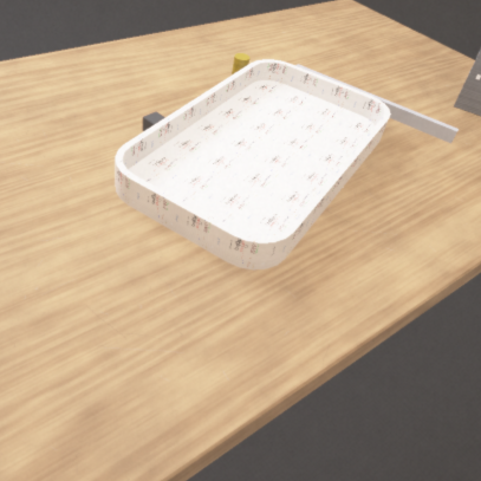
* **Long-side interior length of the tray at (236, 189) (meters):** 0.35 meters
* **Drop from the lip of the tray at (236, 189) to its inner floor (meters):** 0.03 meters
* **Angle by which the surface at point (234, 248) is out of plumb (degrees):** 0°
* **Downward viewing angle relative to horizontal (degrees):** 44°
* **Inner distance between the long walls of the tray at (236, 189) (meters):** 0.20 meters
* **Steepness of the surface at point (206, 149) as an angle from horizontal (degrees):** 0°
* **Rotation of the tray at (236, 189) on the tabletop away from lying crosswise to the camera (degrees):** 59°
